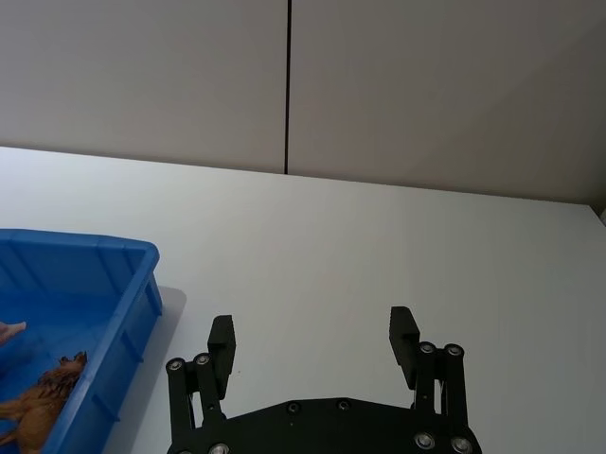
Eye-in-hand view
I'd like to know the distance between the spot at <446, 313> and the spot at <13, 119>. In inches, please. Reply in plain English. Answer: The spot at <13, 119> lies at a distance from the spot at <446, 313> of about 24.4 inches.
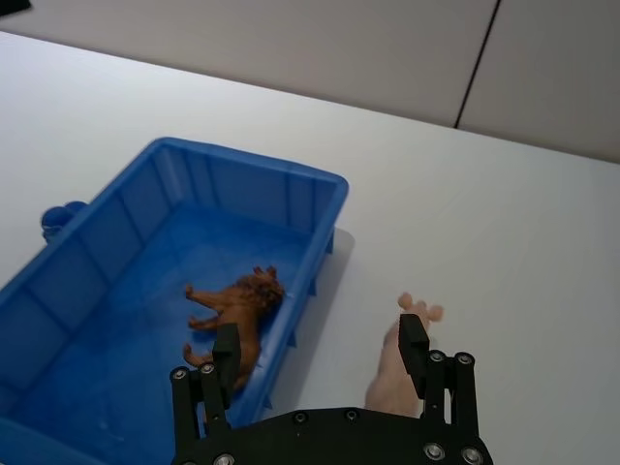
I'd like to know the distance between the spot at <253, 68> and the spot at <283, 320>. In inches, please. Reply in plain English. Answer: The spot at <283, 320> lies at a distance from the spot at <253, 68> of about 16.9 inches.
